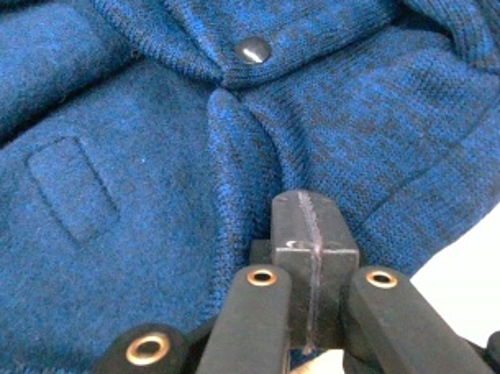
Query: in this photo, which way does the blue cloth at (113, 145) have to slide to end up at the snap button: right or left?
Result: right
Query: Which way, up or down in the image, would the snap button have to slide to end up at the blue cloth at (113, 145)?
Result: down
